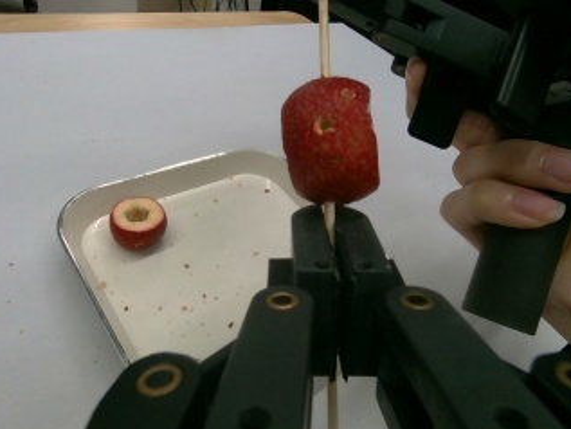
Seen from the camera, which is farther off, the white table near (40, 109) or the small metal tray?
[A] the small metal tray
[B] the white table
B

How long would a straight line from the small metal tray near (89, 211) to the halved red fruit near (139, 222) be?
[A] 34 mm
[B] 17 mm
A

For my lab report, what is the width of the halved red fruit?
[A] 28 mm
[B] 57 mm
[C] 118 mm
A

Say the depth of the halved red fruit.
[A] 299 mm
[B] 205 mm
B

